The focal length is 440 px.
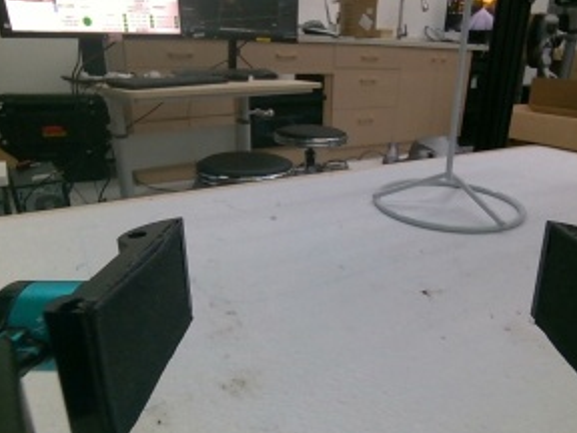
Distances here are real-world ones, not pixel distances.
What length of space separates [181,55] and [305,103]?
0.620 meters

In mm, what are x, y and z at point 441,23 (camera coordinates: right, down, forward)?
(1084, -1365, 3008)

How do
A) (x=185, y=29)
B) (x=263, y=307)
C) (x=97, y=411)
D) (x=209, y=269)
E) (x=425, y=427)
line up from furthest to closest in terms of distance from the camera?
(x=185, y=29), (x=209, y=269), (x=263, y=307), (x=425, y=427), (x=97, y=411)

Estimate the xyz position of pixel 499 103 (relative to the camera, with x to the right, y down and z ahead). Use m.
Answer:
(0.763, -0.408, 1.518)

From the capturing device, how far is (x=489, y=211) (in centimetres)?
41.0

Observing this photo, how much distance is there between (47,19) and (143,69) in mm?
505

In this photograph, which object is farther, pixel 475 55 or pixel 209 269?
pixel 475 55

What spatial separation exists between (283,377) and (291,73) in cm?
200.5

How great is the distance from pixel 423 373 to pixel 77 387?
17.1 centimetres

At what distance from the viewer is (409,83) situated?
7.935 feet

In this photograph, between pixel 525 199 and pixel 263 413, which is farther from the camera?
pixel 525 199

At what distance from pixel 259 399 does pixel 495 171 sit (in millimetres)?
525

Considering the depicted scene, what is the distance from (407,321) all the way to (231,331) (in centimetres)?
9.8

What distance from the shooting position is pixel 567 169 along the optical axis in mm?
624

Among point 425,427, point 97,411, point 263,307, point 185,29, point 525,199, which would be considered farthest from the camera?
point 185,29

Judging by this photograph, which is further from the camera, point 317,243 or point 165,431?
point 317,243

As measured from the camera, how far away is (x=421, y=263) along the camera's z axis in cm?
31.6

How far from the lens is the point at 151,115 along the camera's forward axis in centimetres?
170.3

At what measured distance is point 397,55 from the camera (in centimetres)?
232.0

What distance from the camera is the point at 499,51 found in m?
1.471

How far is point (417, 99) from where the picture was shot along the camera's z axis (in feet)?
8.131

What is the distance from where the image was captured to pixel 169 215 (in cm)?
40.5

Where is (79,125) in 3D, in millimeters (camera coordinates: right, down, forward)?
(-921, -403, 1992)
